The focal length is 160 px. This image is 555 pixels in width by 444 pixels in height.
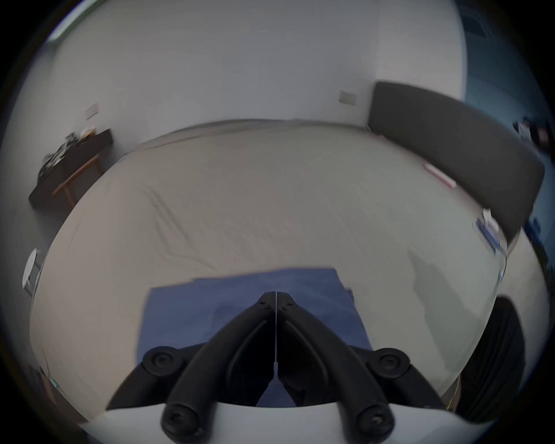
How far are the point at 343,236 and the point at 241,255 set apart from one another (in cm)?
16.5

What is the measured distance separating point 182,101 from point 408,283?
4.751ft

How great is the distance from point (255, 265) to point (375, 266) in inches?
6.99

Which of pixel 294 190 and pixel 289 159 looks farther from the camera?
pixel 289 159

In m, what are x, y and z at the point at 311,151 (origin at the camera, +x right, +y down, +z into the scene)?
(0.123, -0.261, 0.554)

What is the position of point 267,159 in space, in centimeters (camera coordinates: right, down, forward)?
(-3.1, -19.3, 48.0)

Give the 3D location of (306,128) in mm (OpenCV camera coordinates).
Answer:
(167, -553, 856)

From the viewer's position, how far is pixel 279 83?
2.994 ft

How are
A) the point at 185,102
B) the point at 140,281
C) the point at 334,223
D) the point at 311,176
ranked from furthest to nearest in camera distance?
the point at 185,102 → the point at 311,176 → the point at 334,223 → the point at 140,281

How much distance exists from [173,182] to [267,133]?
53.3cm

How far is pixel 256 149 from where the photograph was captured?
0.554 meters

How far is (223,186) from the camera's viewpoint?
36.7 cm

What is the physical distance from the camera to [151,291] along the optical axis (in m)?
0.175

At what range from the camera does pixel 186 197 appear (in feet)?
1.094

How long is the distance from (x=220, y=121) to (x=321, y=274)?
4.062 ft

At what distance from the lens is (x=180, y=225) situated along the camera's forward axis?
270 mm

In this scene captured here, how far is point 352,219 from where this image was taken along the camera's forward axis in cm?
28.9

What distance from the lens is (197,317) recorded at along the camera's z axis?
0.515ft

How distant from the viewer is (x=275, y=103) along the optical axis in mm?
1019

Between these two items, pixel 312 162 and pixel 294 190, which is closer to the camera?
pixel 294 190

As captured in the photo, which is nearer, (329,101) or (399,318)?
(399,318)

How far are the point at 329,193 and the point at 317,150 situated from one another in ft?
0.957

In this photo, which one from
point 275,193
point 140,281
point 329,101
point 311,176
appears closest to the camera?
point 140,281
